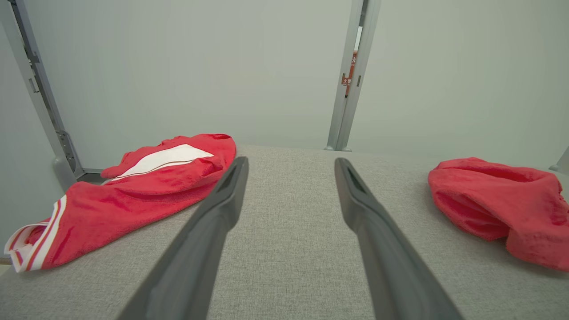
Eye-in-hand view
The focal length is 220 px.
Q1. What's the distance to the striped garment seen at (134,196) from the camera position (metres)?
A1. Measured from the camera, the striped garment seen at (134,196) is 0.271 m away.

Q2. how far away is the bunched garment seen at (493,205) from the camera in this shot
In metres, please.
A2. Judging by eye, the bunched garment seen at (493,205) is 0.239 m from the camera.

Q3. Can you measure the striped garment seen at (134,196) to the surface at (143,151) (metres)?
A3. The straight-line distance between the striped garment seen at (134,196) and the surface at (143,151) is 0.171 m.

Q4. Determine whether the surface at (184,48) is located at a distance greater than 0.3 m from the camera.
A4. yes

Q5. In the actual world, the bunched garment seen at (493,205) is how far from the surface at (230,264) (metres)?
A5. The 3D distance between the bunched garment seen at (493,205) and the surface at (230,264) comes to 0.302 m.

